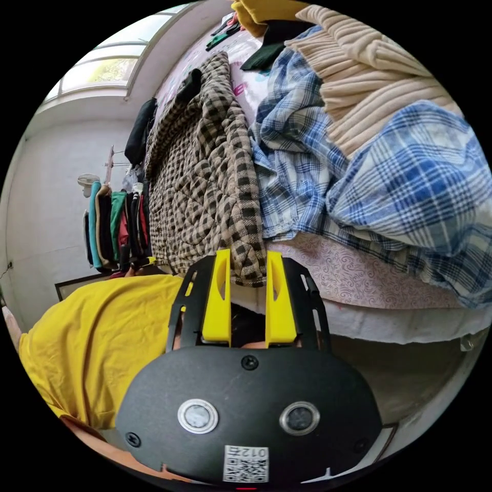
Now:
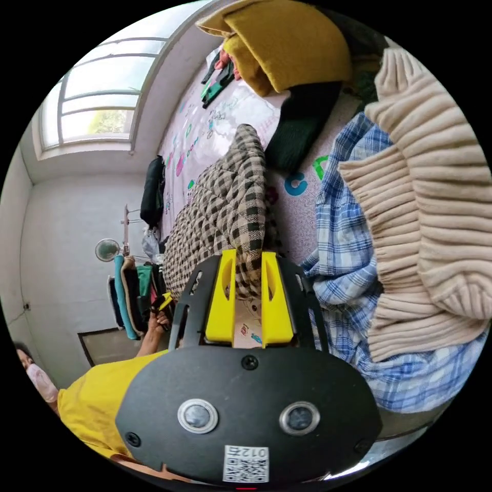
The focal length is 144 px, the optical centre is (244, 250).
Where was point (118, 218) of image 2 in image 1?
[103, 161]
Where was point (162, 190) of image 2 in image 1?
[150, 127]
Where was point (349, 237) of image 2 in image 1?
[292, 74]
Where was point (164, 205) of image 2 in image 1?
[150, 141]
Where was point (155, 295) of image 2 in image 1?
[125, 221]
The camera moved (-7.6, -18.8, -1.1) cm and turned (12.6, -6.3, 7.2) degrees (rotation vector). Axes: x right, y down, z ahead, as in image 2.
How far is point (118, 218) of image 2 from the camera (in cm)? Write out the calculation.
Match in image 1: (103, 161)
Lens distortion: too large to triangulate
Estimated depth ~ 163.1 cm
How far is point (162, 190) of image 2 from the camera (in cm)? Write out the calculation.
Match in image 1: (150, 127)
Lens distortion: too large to triangulate
Estimated depth ~ 106.8 cm
